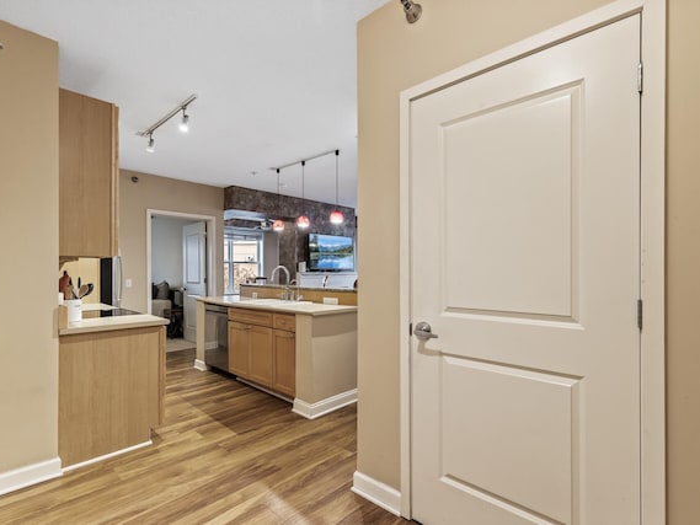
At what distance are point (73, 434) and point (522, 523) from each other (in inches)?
97.3

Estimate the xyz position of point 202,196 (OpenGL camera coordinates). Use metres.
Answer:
(-2.29, 1.03, -5.81)

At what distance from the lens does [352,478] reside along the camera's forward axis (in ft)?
7.00

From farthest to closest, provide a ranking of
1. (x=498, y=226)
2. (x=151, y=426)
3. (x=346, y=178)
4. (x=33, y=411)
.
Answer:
(x=346, y=178)
(x=151, y=426)
(x=33, y=411)
(x=498, y=226)

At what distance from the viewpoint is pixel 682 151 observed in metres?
1.11

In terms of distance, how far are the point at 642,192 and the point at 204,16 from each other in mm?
2185

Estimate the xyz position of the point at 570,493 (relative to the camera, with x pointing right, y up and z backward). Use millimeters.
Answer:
(777, -816, -1302)

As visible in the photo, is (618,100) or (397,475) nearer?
(618,100)

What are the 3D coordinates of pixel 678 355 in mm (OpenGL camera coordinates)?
(995, -283, -1114)

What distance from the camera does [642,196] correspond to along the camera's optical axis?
1155 mm

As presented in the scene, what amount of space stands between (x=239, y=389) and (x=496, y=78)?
3481 millimetres

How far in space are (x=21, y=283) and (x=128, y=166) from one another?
3356 mm

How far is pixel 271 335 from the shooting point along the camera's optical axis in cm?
346

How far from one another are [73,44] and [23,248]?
127 cm

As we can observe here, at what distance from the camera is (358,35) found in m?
2.01

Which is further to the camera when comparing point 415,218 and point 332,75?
point 332,75

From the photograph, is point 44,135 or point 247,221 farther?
point 247,221

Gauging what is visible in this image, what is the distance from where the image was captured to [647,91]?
1.15 meters

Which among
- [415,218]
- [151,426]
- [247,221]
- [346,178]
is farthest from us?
[247,221]

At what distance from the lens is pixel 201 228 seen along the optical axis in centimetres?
608

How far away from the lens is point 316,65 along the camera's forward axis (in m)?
2.50

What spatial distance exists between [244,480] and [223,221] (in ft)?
15.4

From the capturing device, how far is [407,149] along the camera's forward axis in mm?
1756
